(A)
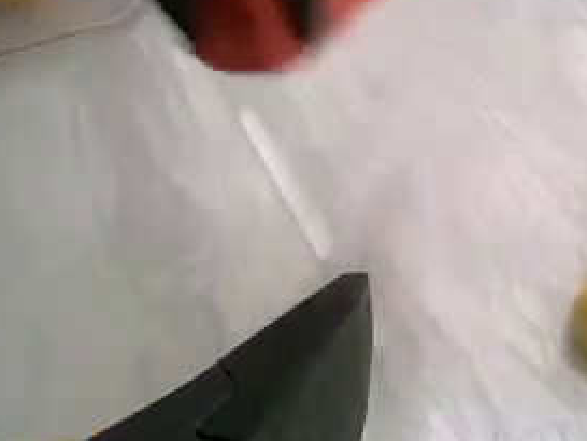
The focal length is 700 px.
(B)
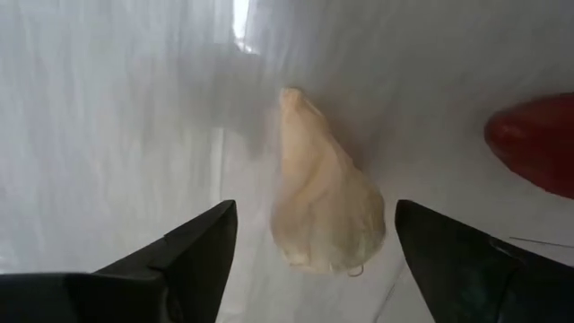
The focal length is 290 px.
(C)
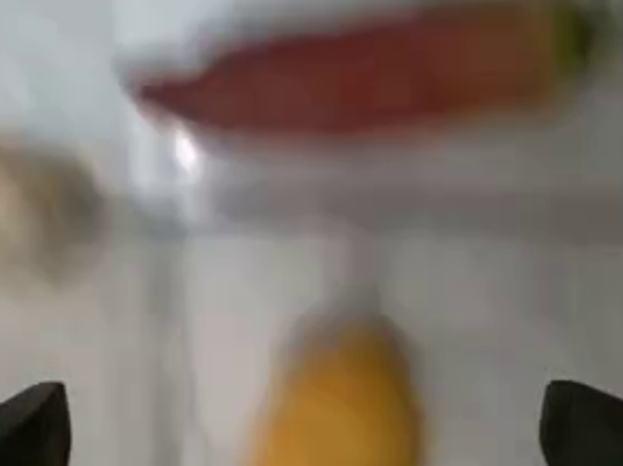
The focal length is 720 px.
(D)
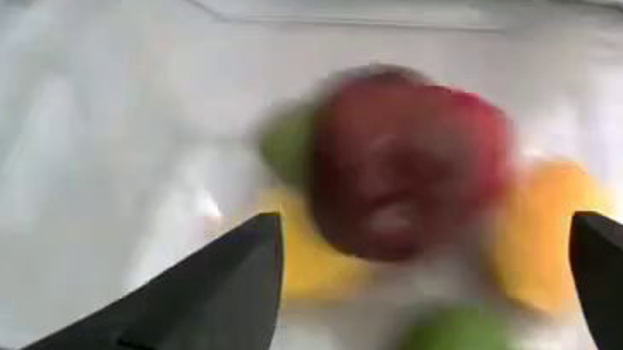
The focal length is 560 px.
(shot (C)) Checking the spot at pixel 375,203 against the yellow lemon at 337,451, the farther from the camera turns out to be the spot at pixel 375,203.
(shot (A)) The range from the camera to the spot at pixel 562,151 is 318 millimeters.
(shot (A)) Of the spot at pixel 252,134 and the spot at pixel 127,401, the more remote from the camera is the spot at pixel 252,134.
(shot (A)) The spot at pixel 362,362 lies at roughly 98 millimeters from the camera.
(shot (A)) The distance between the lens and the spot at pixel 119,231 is 306 millimeters.
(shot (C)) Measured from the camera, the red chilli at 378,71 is 207 millimeters away.
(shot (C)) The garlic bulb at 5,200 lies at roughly 249 millimeters from the camera.
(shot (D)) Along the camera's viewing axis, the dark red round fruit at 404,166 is 217 millimeters out.
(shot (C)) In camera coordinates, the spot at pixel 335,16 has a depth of 230 millimeters.
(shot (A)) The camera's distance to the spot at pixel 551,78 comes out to 354 millimeters.
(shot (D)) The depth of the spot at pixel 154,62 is 355 millimeters.
